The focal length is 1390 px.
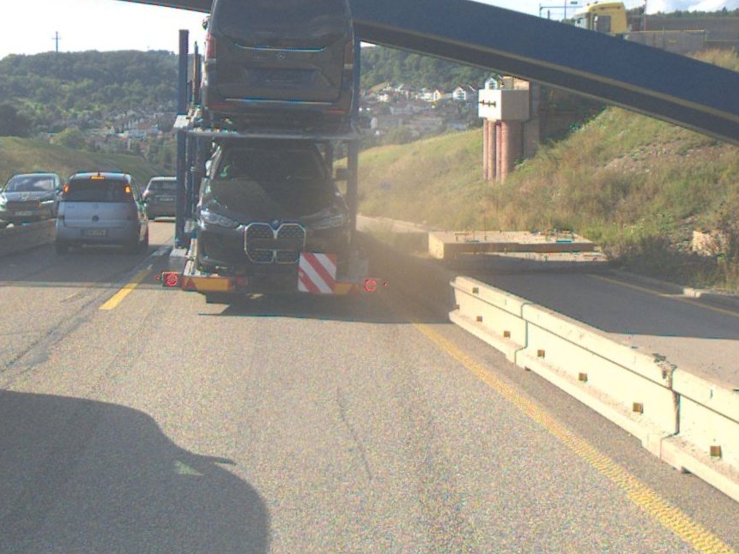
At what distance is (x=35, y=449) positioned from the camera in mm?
7820

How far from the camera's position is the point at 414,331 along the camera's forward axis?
14396 millimetres

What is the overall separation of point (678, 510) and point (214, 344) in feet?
22.2

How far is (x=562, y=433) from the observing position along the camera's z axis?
866cm

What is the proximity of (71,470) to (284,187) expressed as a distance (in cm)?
926

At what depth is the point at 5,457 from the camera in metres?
7.57

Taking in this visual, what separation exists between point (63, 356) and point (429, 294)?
262 inches

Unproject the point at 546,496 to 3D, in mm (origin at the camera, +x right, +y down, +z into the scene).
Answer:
(870, 1034, 7052)

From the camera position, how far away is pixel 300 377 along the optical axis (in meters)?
10.9

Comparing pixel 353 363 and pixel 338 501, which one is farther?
pixel 353 363

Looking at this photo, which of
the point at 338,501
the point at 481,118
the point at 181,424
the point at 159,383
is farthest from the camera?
the point at 481,118

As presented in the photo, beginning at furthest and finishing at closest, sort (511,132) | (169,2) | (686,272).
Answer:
(511,132) → (169,2) → (686,272)

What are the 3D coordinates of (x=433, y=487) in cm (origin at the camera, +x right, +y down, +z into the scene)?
(31, 101, 713)

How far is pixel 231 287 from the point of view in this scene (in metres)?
15.7

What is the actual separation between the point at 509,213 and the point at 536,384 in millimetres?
32333

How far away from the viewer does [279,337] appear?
1358 cm

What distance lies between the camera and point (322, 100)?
16095 millimetres

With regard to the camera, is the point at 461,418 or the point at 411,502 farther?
the point at 461,418

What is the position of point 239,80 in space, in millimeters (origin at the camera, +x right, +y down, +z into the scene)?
(-1516, -2182, 16014)

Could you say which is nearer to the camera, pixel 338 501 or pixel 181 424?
pixel 338 501

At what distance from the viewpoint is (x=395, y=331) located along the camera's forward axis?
1439 cm

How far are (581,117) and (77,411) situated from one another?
172ft

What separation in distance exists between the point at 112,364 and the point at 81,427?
286cm
